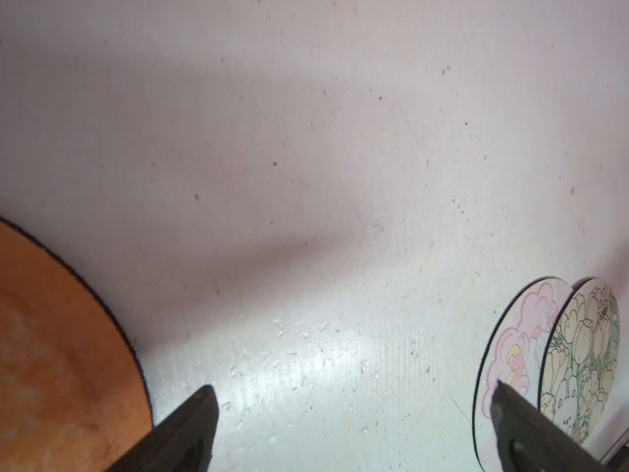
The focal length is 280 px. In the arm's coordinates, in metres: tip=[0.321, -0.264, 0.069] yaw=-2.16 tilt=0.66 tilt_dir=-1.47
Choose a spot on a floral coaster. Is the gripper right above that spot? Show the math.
Floral coaster: pixel (578, 372)
Where the gripper would land: (296, 345)
Gap right in the image ≈ 0.308 m
Gap up in the image ≈ -0.091 m
Image right, in the arm's axes = (cos(yaw), sin(yaw)) = (cos(-2.16), sin(-2.16)) = (-0.556, -0.831)
Image up, in the arm's axes = (-sin(yaw), cos(yaw)) = (0.831, -0.556)
Move = gap right · image right + gap up · image up = 0.308 · (-0.556, -0.831) + (-0.091) · (0.831, -0.556) = (-0.247, -0.205) m
Goal = tip + move = (0.321, -0.264) + (-0.247, -0.205) = (0.074, -0.469) m
Distance to move = √((-0.247)² + (-0.205)²) = 0.321 m
Lined up (within 0.02 m)? 0.321 ≥ 0.02, so no
